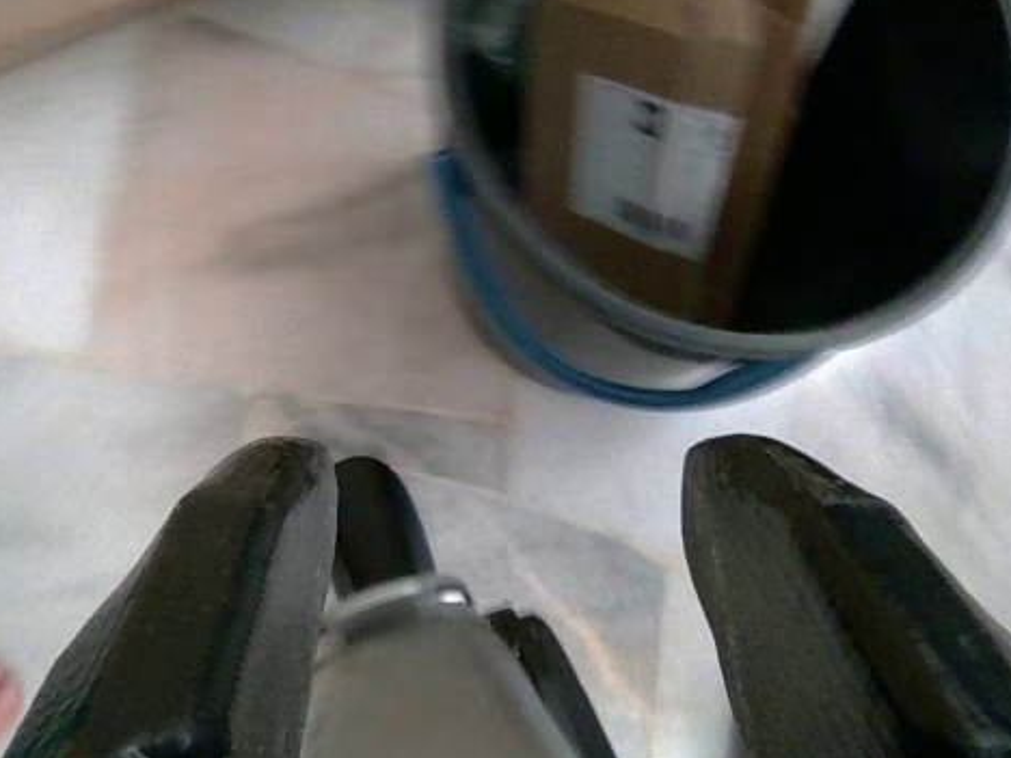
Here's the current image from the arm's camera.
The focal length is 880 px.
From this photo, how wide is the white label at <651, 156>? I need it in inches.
Close to 3.7 in.

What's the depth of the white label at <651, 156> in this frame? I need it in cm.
It's about 49.4 cm away.

